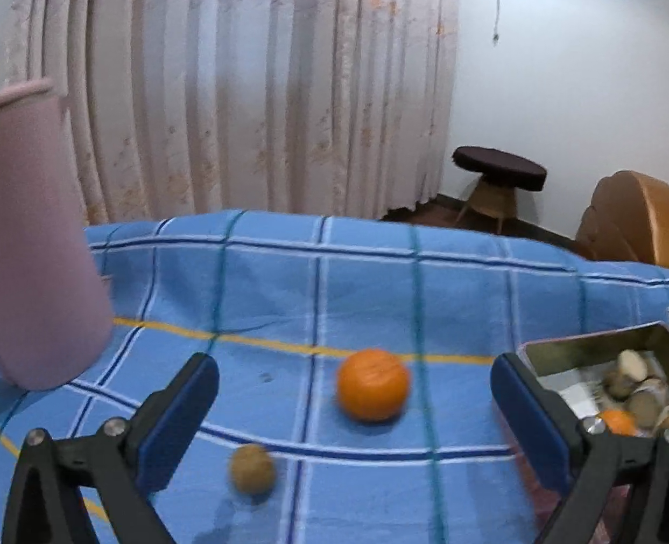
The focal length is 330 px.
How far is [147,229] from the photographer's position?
286mm

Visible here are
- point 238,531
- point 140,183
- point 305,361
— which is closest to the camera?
point 238,531

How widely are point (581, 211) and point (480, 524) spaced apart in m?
2.550

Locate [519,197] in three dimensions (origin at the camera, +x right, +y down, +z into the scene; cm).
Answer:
(138.9, -55.5, 216.3)

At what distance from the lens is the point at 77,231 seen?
0.200 m

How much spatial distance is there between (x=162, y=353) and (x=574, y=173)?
8.363 feet

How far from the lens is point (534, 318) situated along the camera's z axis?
234mm

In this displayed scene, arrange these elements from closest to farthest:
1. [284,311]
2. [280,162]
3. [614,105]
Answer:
1. [284,311]
2. [280,162]
3. [614,105]

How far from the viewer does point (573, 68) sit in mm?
1472

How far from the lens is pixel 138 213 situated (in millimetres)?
768

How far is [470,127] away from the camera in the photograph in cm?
212.4

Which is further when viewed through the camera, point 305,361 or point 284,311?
point 284,311

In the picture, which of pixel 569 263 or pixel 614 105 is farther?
pixel 614 105

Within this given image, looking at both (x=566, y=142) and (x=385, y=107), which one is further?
(x=566, y=142)

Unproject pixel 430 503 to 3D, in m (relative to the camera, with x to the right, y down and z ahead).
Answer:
(0.051, 0.128, 0.143)

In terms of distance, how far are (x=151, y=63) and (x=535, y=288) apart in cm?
95.2

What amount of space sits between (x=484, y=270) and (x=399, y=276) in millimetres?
72

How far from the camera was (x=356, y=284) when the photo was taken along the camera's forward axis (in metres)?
0.252

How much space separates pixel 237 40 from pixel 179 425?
109.9cm

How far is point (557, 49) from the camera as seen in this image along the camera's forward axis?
1.470 m

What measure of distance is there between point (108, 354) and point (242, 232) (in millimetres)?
157

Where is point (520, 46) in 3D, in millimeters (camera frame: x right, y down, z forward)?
(1276, -1569, 1618)

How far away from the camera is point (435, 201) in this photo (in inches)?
95.44
